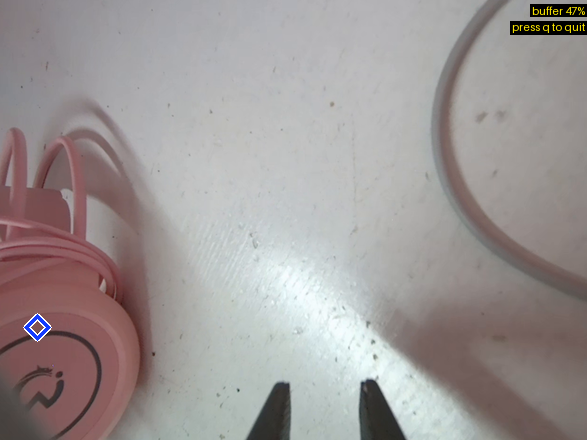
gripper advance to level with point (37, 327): 5.7 cm
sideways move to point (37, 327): Left by 14.0 cm
